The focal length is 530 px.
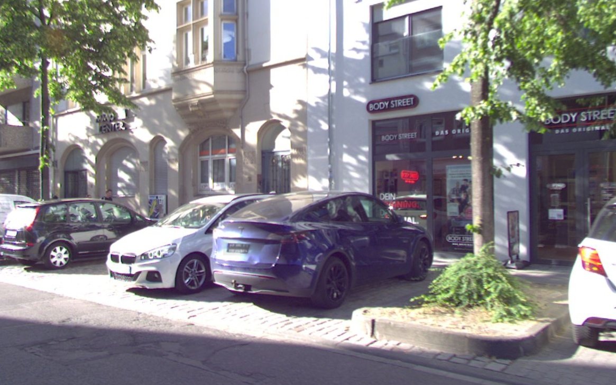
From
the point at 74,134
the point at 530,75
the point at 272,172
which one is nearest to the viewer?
the point at 530,75

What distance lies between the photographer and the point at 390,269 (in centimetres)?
863

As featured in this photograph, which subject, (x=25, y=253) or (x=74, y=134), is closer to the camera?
(x=25, y=253)

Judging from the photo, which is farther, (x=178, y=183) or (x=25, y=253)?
(x=178, y=183)

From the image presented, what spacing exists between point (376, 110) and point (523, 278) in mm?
7655

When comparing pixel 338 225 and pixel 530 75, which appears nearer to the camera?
pixel 530 75

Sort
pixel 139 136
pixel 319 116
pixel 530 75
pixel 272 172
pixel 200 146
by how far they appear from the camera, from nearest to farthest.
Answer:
pixel 530 75 → pixel 319 116 → pixel 272 172 → pixel 200 146 → pixel 139 136

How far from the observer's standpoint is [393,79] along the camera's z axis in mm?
13531

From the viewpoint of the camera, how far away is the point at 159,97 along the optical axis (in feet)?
61.6

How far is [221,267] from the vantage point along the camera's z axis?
7290mm

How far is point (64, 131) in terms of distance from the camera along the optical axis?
75.3 feet

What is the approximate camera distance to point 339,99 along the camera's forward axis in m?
14.2

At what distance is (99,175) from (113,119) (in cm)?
507

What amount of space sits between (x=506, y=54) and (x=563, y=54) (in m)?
1.73

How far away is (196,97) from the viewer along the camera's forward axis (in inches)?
654

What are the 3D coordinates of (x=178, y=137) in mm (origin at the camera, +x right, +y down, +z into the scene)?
(-4552, -1880, 18165)

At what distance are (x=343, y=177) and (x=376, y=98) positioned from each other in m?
2.18

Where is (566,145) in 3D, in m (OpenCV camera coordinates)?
(5.20, -0.92, 11.18)

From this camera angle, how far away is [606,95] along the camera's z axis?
1077 cm

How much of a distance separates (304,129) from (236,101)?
8.87 feet

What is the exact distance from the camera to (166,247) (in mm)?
8179

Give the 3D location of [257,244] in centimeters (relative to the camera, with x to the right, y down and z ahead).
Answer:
(-68, 66, 696)

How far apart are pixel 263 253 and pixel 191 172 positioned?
1176 centimetres
